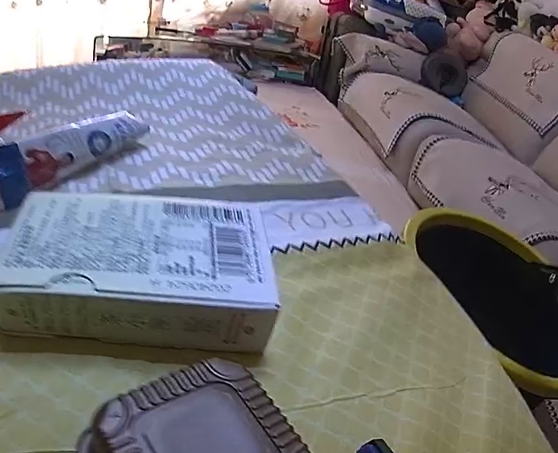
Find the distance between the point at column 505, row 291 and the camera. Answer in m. 0.486m
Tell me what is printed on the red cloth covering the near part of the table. The cloth there is yellow, with a pale grid pattern.
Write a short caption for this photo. Cluttered living room seen across a cloth-covered table
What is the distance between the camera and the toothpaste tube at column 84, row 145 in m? 0.264m
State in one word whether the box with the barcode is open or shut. Shut
